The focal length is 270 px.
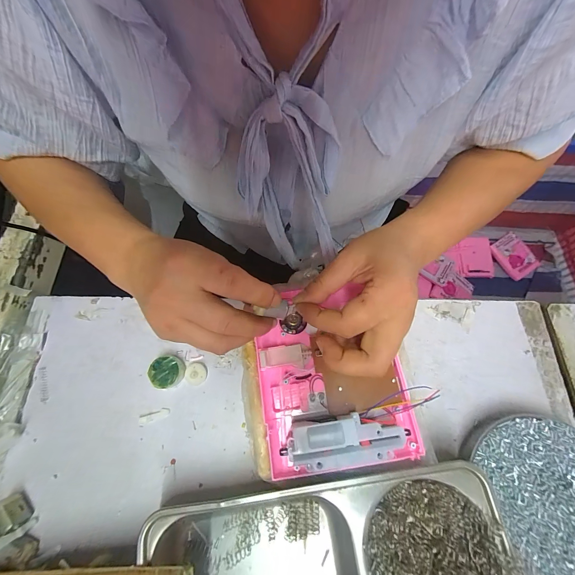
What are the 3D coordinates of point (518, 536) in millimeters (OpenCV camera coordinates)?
(192, 207, 221)

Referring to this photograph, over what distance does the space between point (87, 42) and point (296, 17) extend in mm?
134

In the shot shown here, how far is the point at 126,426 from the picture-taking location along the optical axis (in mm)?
274

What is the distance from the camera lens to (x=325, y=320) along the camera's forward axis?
0.189 m

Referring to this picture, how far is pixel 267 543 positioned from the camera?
234 mm

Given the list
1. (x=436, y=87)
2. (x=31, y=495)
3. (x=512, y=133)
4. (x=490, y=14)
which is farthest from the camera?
(x=31, y=495)

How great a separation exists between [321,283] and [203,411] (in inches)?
7.43

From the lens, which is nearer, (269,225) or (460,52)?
(460,52)

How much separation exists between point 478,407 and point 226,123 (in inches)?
14.24

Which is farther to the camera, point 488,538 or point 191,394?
point 191,394

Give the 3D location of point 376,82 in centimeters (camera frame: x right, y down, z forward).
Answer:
(6.1, -13.9, 18.1)

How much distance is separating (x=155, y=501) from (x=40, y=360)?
0.200 m

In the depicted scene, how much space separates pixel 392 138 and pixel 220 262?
0.550 ft

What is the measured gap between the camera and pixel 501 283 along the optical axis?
1008 mm

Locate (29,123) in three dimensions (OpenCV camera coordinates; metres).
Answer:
(-0.216, -0.137, 0.222)

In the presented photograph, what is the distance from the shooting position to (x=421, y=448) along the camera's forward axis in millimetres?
226

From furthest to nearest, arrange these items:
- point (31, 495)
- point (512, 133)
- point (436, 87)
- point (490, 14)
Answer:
1. point (31, 495)
2. point (512, 133)
3. point (436, 87)
4. point (490, 14)

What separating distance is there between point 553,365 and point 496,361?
60 mm

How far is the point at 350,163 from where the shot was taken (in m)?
0.226

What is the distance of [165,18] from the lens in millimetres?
153

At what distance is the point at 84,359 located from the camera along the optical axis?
0.979 ft

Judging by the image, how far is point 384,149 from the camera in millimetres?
214

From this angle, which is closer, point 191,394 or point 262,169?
point 262,169
